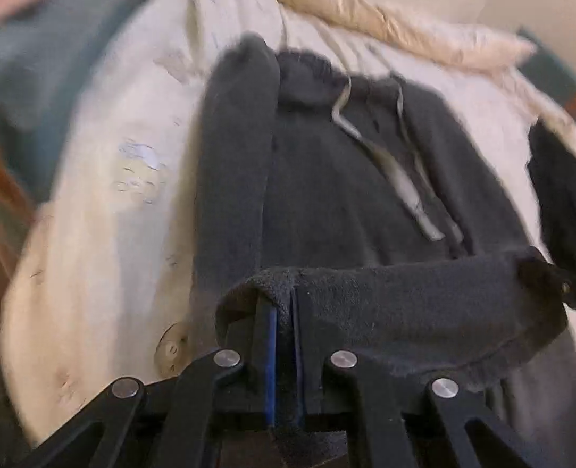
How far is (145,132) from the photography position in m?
0.24

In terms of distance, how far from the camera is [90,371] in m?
0.17

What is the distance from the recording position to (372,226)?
1.036 ft

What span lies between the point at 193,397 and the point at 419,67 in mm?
804

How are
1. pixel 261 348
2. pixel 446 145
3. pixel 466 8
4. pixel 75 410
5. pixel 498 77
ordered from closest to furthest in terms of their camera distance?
pixel 261 348 → pixel 75 410 → pixel 446 145 → pixel 498 77 → pixel 466 8

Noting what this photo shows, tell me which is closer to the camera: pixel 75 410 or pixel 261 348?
pixel 261 348

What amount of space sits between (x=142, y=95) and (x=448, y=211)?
1.170ft

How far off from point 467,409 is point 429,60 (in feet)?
2.87

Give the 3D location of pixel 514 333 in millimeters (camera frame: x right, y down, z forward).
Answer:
(139, 64, 160)

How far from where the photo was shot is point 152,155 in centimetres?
24.1

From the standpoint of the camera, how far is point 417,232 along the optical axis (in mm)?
321

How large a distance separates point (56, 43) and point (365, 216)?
0.31 metres

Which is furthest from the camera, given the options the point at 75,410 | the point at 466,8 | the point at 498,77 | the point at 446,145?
the point at 466,8

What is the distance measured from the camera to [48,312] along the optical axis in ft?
0.54

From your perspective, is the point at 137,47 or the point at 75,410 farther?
the point at 137,47

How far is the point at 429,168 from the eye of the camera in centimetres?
40.8

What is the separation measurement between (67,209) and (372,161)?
32.4 centimetres

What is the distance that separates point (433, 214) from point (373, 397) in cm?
32.0

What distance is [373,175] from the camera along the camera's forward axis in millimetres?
357

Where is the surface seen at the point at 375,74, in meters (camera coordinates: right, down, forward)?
(0.173, -0.309, 0.569)

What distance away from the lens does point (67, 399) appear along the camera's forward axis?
0.15 m

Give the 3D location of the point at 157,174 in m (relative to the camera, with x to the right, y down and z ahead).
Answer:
(-0.103, -0.046, 0.241)

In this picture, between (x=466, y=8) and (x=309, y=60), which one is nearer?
(x=309, y=60)
